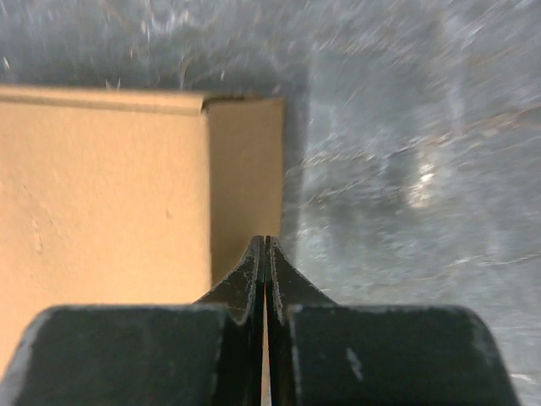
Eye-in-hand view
1. what depth is the surface at <428, 219> at
I need it in inches. Tell me briefly.
6.2 inches, roughly.
2. Verify: the surface at <377, 209> has smaller depth from the camera than the surface at <243, 106>.
no
3. If I'm looking through this camera, how far away is the surface at <276, 35>, in inches? Tell me briefly.
6.2 inches or so.
